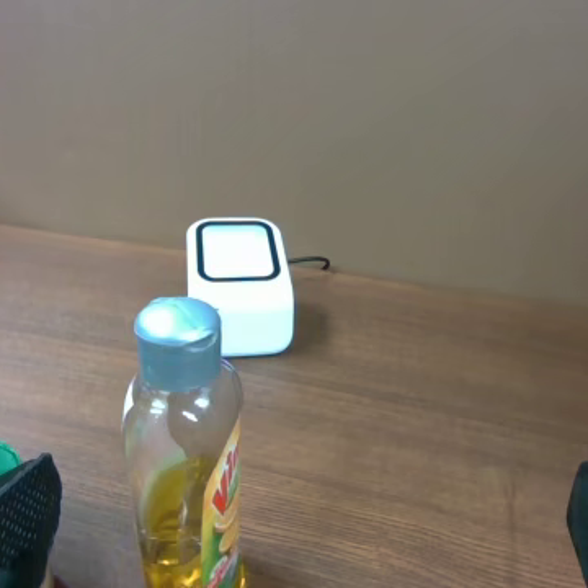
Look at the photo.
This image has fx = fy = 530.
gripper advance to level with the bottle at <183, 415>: 9 cm
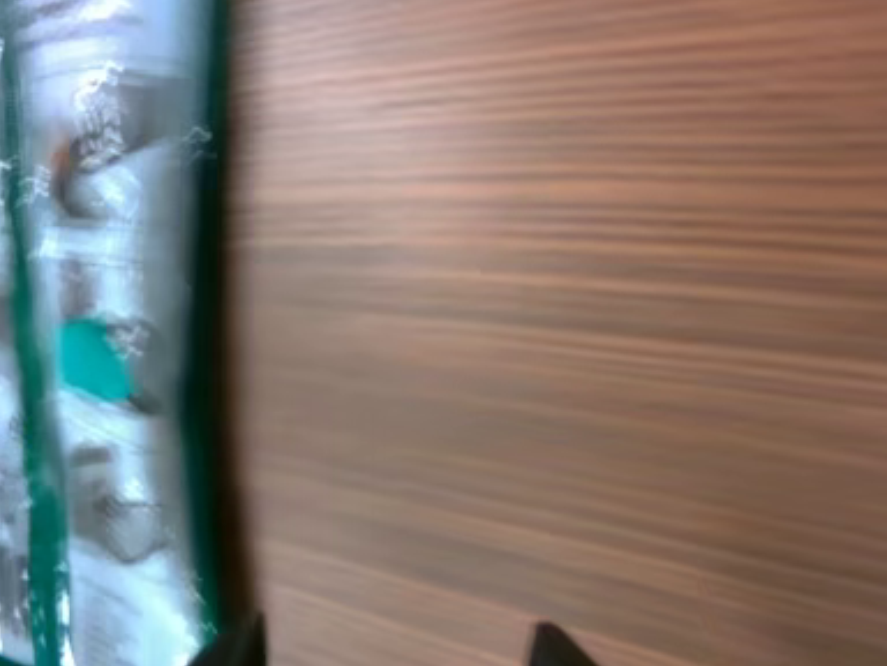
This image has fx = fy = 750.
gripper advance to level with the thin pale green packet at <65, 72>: 14 cm
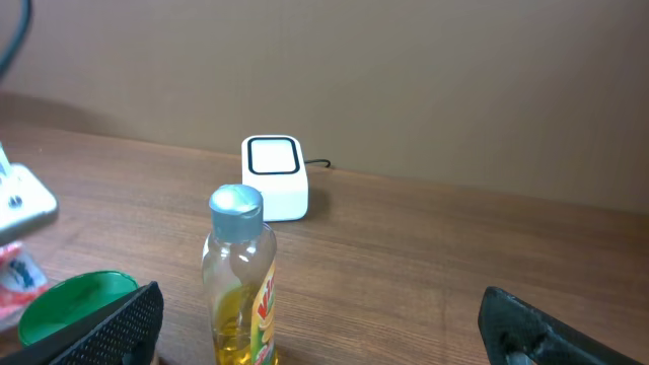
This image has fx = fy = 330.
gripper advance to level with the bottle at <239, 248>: 9 cm
